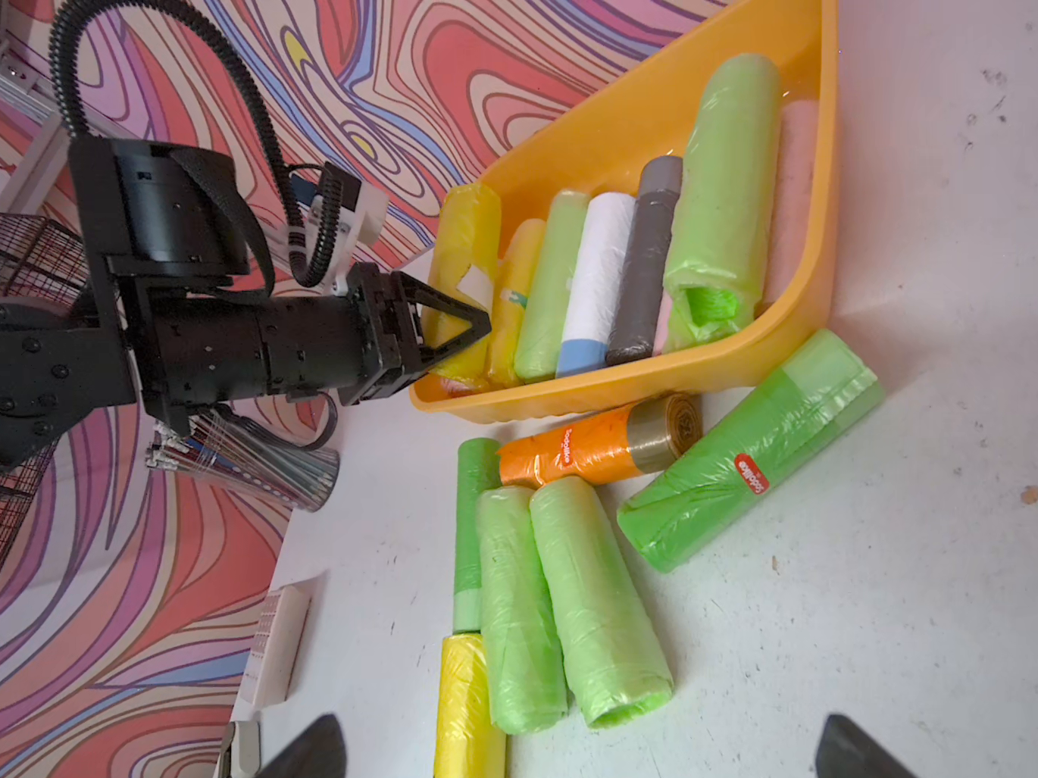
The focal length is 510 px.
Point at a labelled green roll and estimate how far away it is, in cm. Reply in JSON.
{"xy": [749, 452], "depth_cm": 26.7}
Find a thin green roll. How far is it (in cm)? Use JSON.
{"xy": [469, 535], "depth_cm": 39.5}
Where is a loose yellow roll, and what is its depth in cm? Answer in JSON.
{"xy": [465, 755], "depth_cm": 32.8}
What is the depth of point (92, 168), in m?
0.24
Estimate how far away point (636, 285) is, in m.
0.36
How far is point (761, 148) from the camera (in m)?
0.27
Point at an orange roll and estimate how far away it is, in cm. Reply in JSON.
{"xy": [586, 448], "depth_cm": 34.0}
